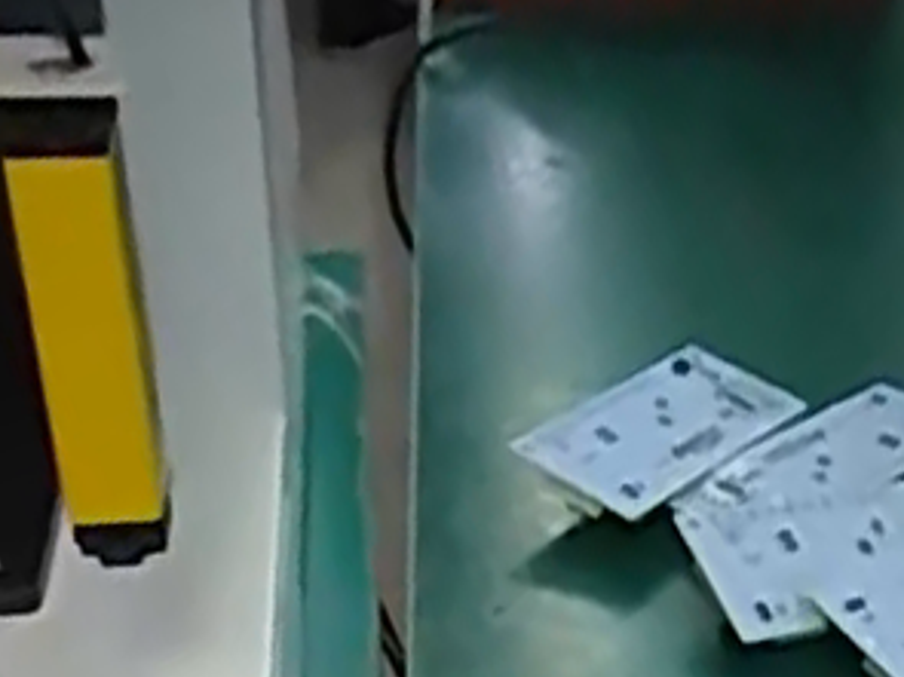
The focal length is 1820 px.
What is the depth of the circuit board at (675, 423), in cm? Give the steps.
Opposite edges: (511, 449), (803, 402)
Physical size ≈ 11.0 cm
Size in pixels = √((803 − 511)² + (449 − 402)²) = 296 px
Distance from the camera = focal length × physical size ÷ size in pixels = 1820 × 11.0 ÷ 296 = 67.6 cm
